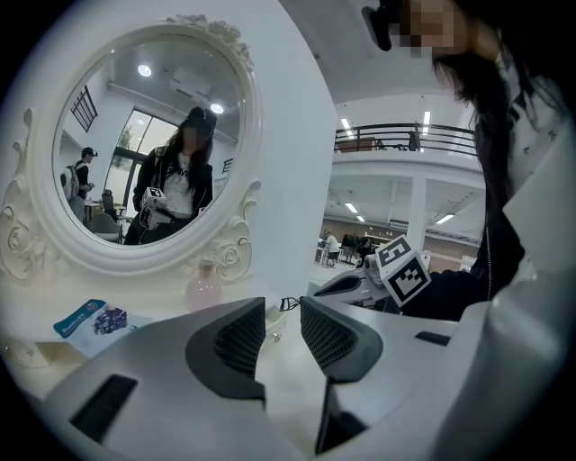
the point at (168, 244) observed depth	0.23 m
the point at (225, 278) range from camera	0.36 m
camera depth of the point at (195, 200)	0.29 m
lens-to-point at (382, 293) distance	0.17 m
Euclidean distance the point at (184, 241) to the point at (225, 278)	0.16 m
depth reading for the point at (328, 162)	0.86 m
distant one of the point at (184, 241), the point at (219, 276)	the point at (219, 276)
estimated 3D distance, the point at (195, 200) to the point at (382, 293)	0.42 m
